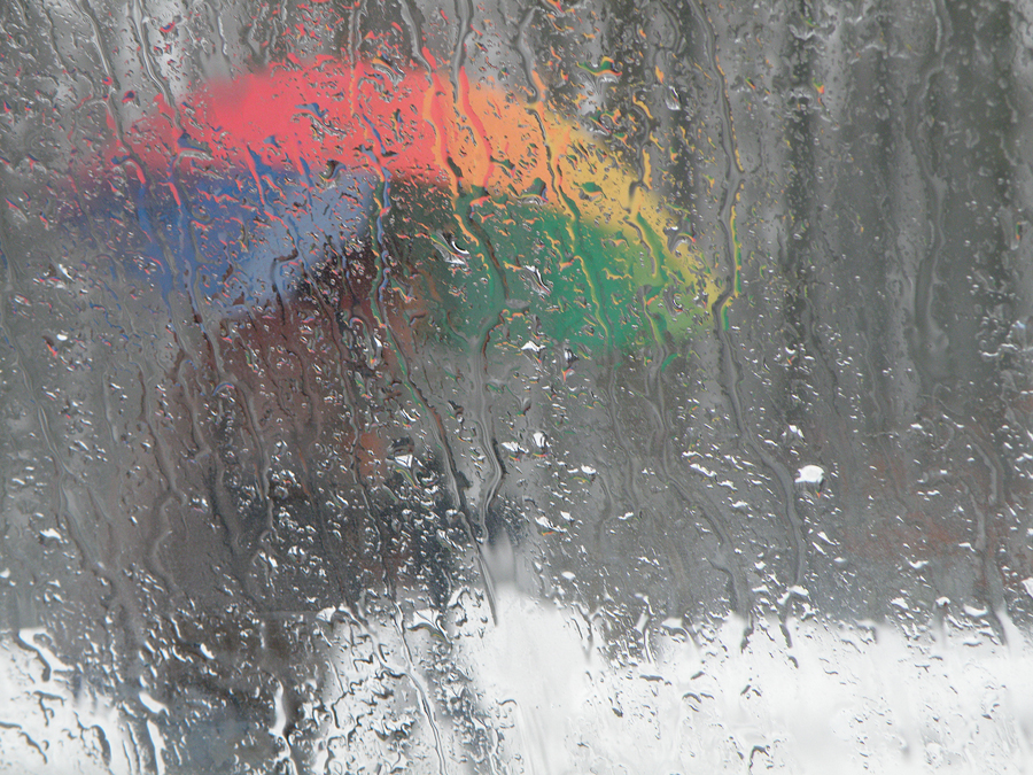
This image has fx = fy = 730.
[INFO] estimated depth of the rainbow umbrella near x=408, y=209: 115.2 cm
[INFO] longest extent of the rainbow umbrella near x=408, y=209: 98.0 cm
